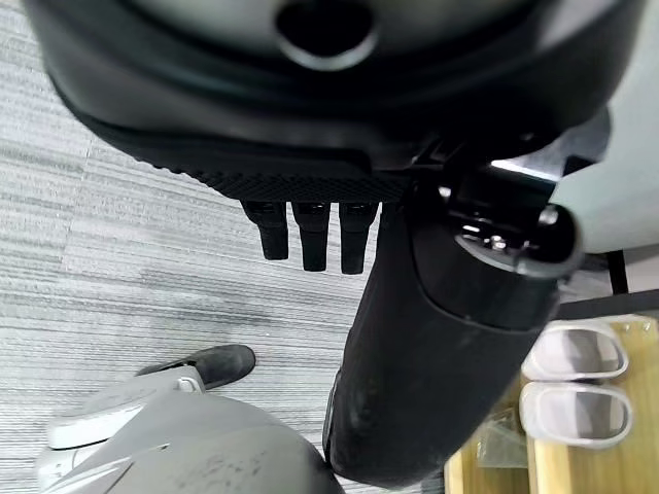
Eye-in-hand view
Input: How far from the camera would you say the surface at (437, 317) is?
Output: About 6.1cm from the camera.
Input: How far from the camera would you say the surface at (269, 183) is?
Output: About 7.6cm from the camera.
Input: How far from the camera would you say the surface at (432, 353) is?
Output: About 6.5cm from the camera.
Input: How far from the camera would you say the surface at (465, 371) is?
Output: About 6.5cm from the camera.
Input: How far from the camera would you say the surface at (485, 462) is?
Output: About 58.3cm from the camera.
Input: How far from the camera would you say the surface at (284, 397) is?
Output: About 57.0cm from the camera.
